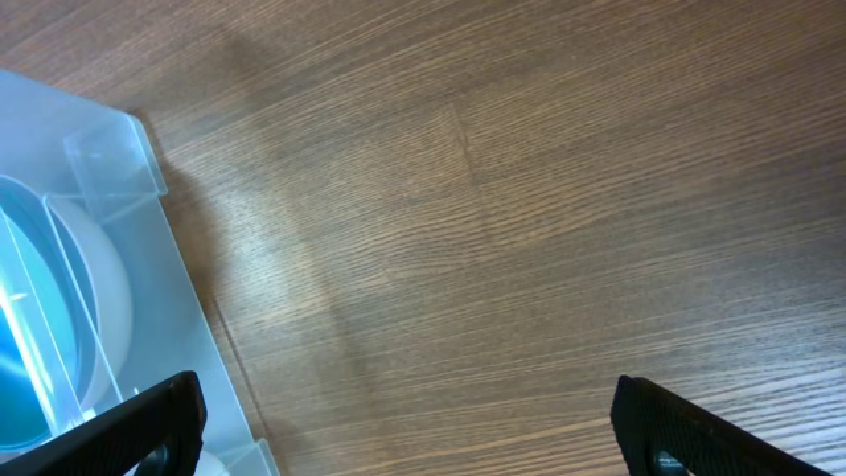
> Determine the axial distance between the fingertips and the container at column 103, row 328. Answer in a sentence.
The fingertips would draw level with the container at column 103, row 328 after a forward move of 12.2 cm.
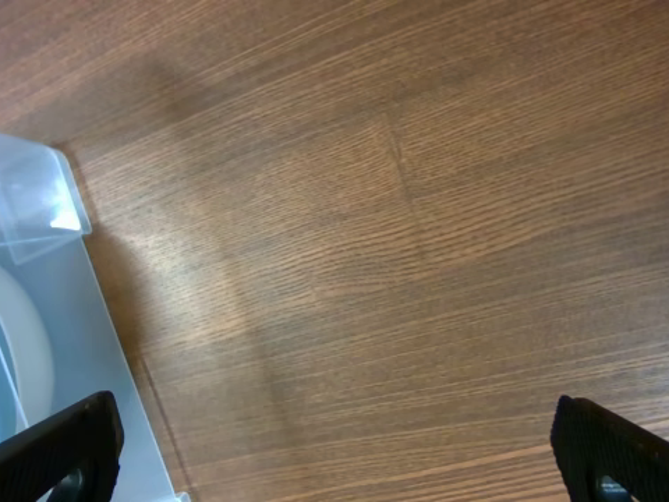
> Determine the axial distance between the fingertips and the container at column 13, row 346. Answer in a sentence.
The fingertips would draw level with the container at column 13, row 346 after a forward move of 12.3 cm.
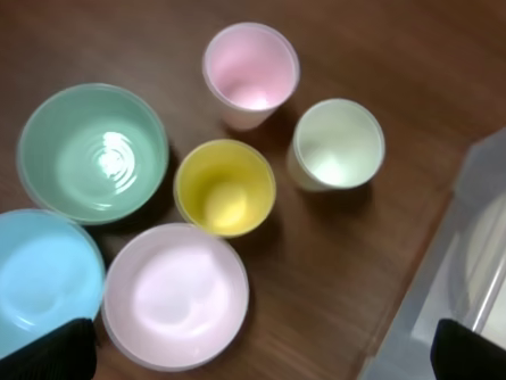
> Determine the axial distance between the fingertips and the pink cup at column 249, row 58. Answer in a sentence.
The fingertips would draw level with the pink cup at column 249, row 58 after a forward move of 30.7 cm.
